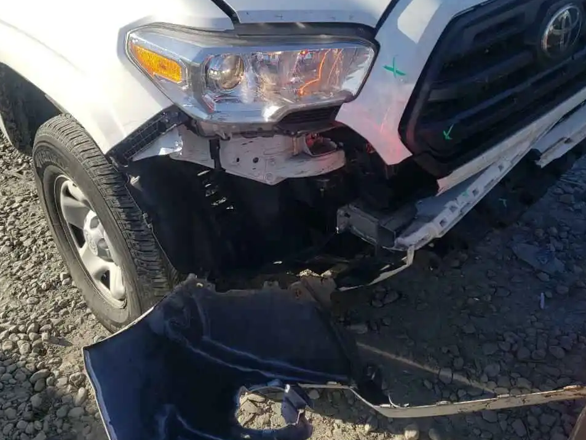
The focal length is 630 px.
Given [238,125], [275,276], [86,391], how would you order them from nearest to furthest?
[238,125] < [275,276] < [86,391]

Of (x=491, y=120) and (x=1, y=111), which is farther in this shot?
(x=1, y=111)

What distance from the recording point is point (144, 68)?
172cm

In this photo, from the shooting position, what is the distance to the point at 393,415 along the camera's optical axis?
195cm

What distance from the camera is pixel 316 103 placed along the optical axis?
5.58 feet

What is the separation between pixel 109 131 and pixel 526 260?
2.06m

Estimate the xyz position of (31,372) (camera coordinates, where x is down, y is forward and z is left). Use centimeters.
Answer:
(61, 251, 105)

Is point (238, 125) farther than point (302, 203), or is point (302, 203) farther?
point (302, 203)

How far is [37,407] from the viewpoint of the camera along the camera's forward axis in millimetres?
2368

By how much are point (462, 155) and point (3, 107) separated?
1.91 metres

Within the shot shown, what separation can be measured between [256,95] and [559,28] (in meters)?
1.04

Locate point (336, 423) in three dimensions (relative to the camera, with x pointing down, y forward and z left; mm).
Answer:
(743, 2348, -157)

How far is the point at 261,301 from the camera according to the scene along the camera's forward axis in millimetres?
2111

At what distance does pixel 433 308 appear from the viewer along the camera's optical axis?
277 centimetres

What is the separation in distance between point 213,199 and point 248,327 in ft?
1.47

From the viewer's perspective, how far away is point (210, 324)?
206 cm

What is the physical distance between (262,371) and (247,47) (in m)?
1.02

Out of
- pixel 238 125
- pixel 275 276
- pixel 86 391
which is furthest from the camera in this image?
pixel 86 391

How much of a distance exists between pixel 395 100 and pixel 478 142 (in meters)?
0.39

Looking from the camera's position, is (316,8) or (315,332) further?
(315,332)

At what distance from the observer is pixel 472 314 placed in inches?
108

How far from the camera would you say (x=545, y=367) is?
2539 millimetres

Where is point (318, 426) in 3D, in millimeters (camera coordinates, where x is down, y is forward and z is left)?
(753, 2342, -92)
